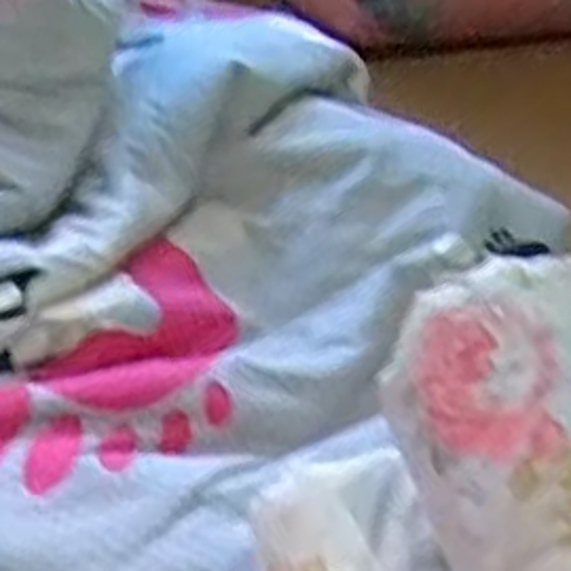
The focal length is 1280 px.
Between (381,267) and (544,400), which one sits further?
(381,267)

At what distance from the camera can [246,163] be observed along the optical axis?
44.46 inches

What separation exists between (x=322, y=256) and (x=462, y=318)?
449 mm

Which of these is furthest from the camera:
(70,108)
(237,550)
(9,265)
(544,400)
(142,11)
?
(142,11)

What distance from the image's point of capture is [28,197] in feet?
3.247

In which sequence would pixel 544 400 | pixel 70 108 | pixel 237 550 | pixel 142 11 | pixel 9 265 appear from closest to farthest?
1. pixel 544 400
2. pixel 237 550
3. pixel 9 265
4. pixel 70 108
5. pixel 142 11

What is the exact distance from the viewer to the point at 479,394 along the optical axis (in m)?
0.627

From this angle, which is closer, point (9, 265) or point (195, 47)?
point (9, 265)

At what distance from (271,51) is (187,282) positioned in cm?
30.2

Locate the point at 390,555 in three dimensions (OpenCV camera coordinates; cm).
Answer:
(5.8, 14.9, 71.6)

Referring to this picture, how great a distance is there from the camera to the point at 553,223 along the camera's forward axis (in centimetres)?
116.3

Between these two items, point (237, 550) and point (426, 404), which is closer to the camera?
point (426, 404)

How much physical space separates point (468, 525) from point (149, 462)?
291 mm

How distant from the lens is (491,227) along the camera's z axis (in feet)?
3.653

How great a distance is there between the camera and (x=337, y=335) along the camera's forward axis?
1.014 metres

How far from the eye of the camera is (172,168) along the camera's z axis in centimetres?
104.6

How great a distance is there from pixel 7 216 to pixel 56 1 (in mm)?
213

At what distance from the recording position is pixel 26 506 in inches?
32.63

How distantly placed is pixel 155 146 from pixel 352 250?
18.8cm

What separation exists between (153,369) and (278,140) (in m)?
0.307

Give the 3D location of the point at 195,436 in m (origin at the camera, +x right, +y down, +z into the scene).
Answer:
(-0.064, 0.107, 0.910)

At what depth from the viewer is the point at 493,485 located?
0.614 metres

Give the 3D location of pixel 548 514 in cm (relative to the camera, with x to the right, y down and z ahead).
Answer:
(12.2, 10.6, 59.5)
